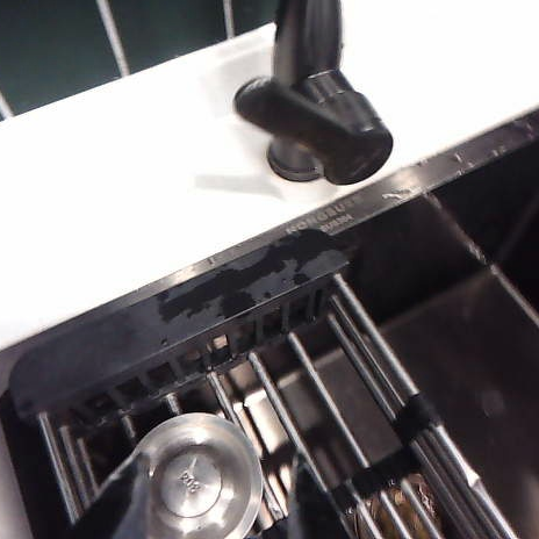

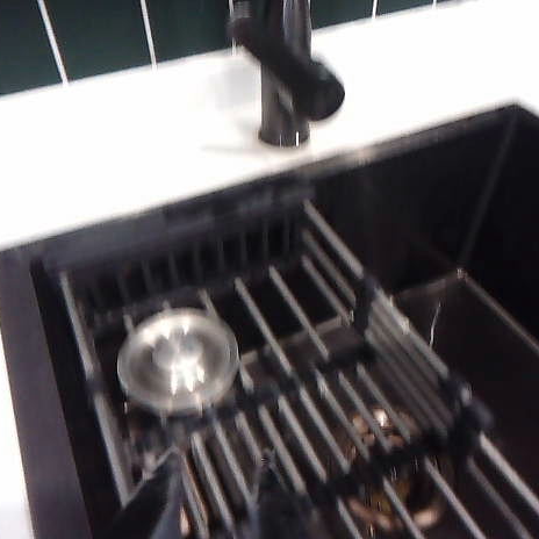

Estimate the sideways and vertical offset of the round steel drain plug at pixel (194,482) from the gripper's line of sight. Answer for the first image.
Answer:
Left by 3.8 centimetres / down by 19.1 centimetres
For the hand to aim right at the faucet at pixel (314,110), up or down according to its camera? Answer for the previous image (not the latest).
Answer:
Up
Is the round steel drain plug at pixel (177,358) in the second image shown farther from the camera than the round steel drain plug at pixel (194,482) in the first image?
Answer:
Yes
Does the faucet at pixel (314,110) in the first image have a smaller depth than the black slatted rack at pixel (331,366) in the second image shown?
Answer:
Yes
